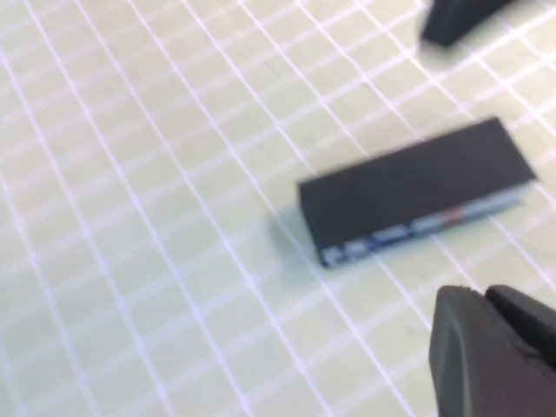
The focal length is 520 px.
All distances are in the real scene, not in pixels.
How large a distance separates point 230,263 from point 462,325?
1.111ft

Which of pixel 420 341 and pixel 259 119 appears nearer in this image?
pixel 420 341

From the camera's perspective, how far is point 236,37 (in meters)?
0.53

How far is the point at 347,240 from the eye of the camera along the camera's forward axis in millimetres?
387

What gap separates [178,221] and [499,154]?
26.2cm

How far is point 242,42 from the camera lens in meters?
0.52

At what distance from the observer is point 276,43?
0.52m

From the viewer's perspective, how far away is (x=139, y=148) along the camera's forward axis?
481mm

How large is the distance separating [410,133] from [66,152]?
312 mm

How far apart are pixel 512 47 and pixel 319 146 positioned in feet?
0.68

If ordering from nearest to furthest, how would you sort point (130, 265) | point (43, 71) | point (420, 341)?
point (420, 341) → point (130, 265) → point (43, 71)

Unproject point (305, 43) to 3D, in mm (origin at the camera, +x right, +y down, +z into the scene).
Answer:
(30, -169, 516)

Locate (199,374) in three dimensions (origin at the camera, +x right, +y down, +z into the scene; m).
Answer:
(-0.056, 0.117, 0.387)

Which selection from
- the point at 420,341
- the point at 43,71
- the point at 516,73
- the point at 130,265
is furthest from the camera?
the point at 43,71

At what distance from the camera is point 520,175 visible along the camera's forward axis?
0.40 metres

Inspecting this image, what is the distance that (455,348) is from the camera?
0.302 ft

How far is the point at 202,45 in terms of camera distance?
1.732 feet

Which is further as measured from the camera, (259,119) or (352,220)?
(259,119)

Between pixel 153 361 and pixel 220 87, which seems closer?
pixel 153 361

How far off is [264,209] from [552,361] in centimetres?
36.5

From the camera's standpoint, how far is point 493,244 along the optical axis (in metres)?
0.41

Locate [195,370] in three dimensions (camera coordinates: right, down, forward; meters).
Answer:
(-0.058, 0.114, 0.389)

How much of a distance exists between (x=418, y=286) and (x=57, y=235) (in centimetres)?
30.0
